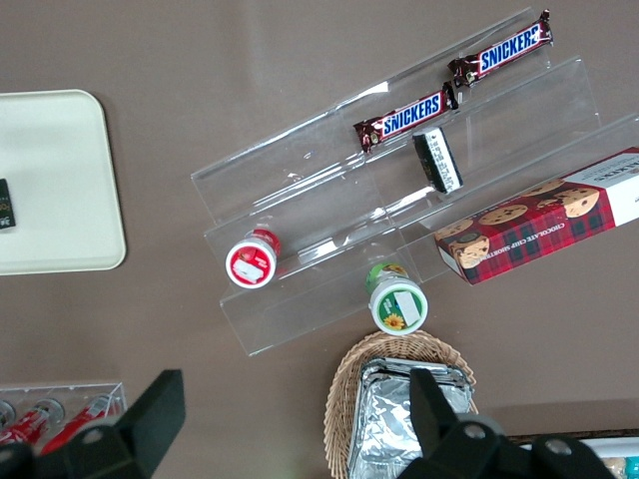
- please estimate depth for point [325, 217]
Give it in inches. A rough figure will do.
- Around 22 inches.
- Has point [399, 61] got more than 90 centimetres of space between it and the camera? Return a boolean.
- False
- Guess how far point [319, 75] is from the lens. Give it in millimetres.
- Roughly 525 millimetres.
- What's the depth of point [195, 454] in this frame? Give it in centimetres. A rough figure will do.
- 66 centimetres.
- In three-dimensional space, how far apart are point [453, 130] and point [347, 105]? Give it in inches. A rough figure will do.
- 6 inches
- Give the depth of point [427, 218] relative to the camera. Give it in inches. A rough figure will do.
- Roughly 22 inches.
